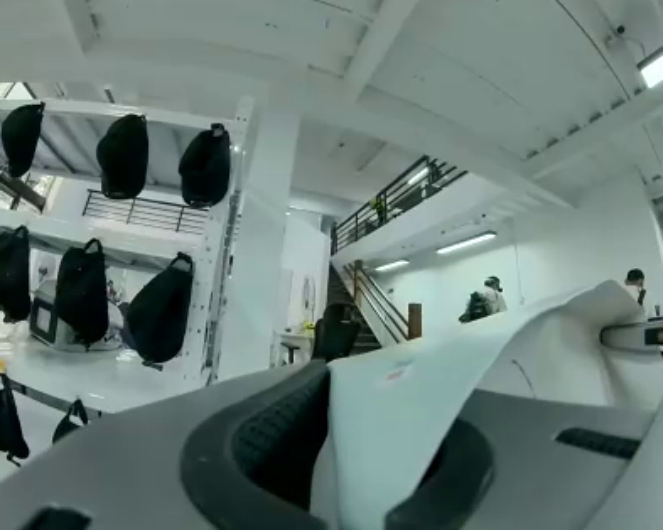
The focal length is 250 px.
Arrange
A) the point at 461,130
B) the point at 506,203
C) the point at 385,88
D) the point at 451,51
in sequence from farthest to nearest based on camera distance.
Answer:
the point at 506,203 → the point at 461,130 → the point at 385,88 → the point at 451,51

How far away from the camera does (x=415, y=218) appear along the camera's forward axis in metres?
3.847

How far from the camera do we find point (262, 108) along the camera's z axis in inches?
53.06

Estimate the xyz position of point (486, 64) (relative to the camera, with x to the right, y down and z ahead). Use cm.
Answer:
(103.3, -127.6, 122.7)

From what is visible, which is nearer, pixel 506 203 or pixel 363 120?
pixel 363 120

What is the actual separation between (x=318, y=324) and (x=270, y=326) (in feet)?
3.499

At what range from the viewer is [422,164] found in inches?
162.59

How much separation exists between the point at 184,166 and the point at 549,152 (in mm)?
2890

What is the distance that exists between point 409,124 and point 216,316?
68.33 inches

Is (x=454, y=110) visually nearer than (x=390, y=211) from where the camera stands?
Yes

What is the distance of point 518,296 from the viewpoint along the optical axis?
127.38 inches

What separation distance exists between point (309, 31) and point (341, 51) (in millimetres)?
242

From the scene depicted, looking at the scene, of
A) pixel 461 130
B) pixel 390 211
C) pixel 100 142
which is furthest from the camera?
pixel 390 211

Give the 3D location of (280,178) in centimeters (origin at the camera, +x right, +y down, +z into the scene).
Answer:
(-26.1, -44.8, 124.7)

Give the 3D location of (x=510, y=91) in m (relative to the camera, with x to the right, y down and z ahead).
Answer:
(1.322, -1.225, 1.395)

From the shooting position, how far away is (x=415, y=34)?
1.121m

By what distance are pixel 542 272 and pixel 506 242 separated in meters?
0.751

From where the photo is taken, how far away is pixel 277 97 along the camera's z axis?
1311 mm

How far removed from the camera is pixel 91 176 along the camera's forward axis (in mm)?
1011

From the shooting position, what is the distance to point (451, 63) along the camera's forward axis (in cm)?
127.8

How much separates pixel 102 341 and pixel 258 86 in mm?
1598

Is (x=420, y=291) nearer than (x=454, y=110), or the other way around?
(x=454, y=110)

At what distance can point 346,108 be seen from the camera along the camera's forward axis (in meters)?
1.506
